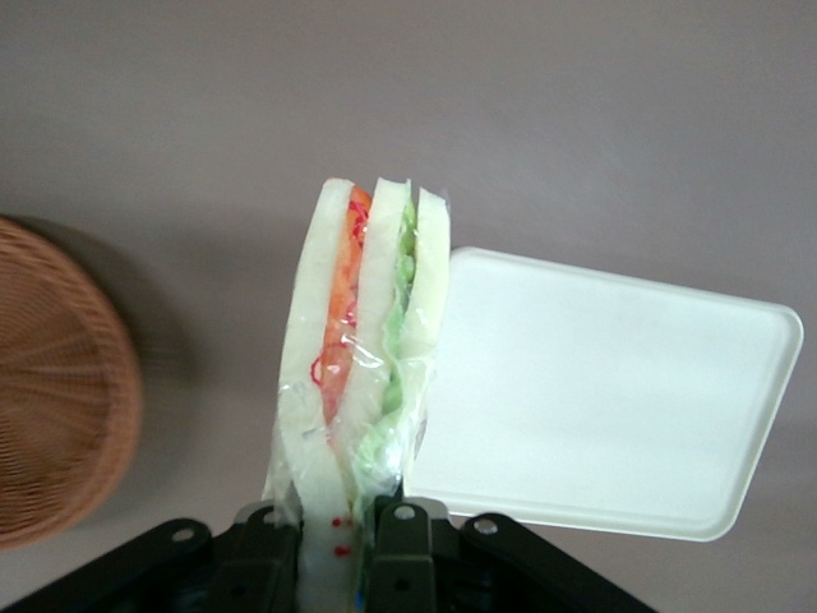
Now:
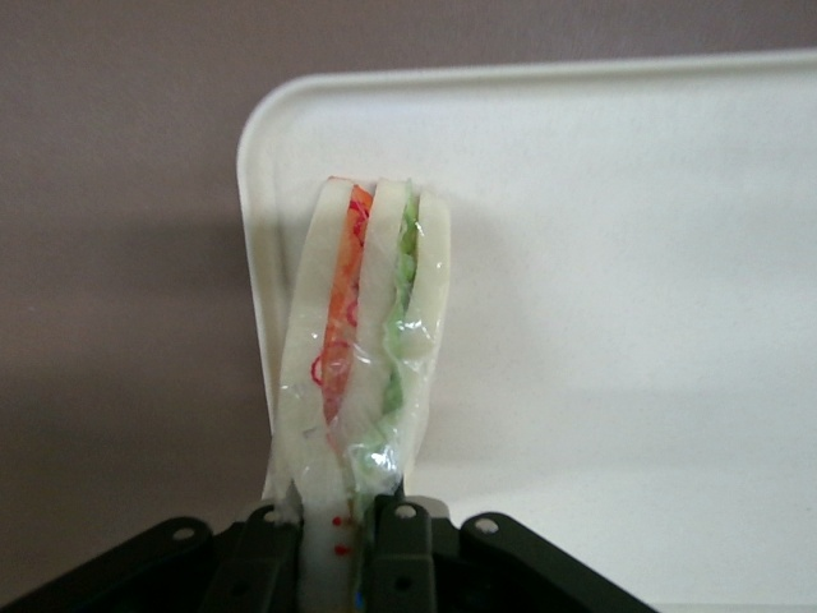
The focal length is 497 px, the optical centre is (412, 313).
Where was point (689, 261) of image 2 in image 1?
[607, 351]
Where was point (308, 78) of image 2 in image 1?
[477, 246]
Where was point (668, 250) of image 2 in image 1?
[600, 345]
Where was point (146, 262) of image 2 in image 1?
hidden
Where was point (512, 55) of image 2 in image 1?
[558, 257]
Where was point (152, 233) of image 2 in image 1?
hidden
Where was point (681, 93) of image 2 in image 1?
[616, 286]
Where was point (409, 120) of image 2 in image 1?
[513, 272]
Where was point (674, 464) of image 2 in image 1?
[585, 438]
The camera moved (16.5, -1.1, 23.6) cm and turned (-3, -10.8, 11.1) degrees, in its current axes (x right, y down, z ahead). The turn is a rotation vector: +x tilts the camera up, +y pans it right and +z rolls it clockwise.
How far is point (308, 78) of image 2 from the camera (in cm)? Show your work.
Match in image 1: (477, 246)
Lens distortion: small
Without the rotation = (477, 246) rotated by (3, 10.8, -11.1) degrees = (559, 195)
Parallax in x = 559 - 308 = 251 px
Pixels from centre = 559 - 412 = 147 px
Depth = (focal length * move right - pixels from centre * move ahead) / parallax = (497 * 16.5 - 147 * 23.6) / 251 = (8200.5 - 3469.2) / 251 = 4731.3 / 251 = 18.8 cm
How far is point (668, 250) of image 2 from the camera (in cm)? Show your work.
Match in image 1: (600, 345)
Lens distortion: small
Without the rotation = (600, 345) rotated by (3, 10.8, -11.1) degrees = (717, 271)
Parallax in x = 717 - 668 = 49 px
Pixels from centre = 717 - 412 = 305 px
Depth = (focal length * move right - pixels from centre * move ahead) / parallax = (497 * 16.5 - 305 * 23.6) / 49 = (8200.5 - 7198) / 49 = 1002.5 / 49 = 20.5 cm
